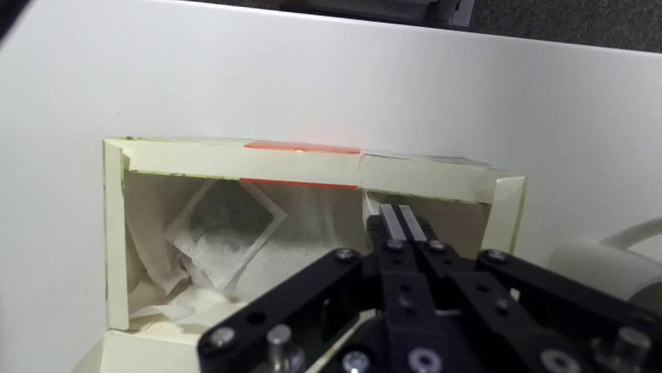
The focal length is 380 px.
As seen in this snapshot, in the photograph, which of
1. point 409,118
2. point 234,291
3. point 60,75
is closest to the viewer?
point 234,291

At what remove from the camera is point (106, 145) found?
22.5 centimetres

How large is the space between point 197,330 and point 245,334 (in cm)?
20.4

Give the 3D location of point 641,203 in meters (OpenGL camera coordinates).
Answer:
(0.257, -0.012, -0.315)

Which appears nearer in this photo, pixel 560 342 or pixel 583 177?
pixel 560 342

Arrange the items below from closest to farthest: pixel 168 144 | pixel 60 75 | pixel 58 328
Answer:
pixel 168 144 < pixel 60 75 < pixel 58 328

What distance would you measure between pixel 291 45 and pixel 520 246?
0.265 metres

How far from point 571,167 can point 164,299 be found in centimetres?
34.8

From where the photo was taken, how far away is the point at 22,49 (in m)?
0.356

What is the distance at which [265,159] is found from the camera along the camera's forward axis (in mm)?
215

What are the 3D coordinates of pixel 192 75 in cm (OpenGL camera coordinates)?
(-12.5, 10.1, -34.0)

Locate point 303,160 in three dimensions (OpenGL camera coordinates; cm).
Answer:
(-1.6, 1.6, -21.3)

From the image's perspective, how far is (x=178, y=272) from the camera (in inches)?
12.24

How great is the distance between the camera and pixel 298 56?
0.326m

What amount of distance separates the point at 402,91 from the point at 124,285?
254 mm

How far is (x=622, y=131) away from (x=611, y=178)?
0.126 ft

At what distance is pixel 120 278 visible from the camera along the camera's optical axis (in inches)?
9.64

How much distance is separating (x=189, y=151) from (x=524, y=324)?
0.624 feet

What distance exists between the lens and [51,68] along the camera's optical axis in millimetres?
355

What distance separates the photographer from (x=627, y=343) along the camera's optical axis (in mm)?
93

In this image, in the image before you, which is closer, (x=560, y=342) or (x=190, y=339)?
(x=560, y=342)

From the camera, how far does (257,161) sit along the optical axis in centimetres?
21.6
